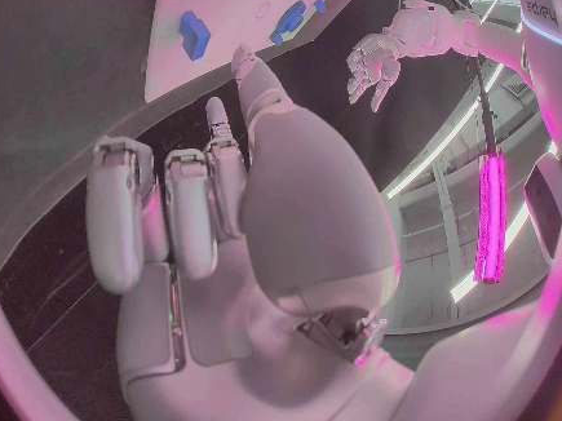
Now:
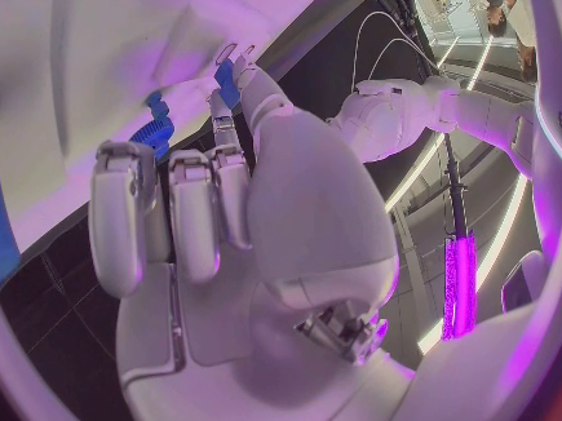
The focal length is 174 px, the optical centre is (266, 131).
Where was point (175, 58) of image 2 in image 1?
out of view
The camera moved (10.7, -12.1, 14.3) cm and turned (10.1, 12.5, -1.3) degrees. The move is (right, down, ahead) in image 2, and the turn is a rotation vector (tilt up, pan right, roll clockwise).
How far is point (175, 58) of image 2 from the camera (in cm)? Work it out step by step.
In image 1: out of view, so can't triangulate
Depth ≈ 9.9 cm
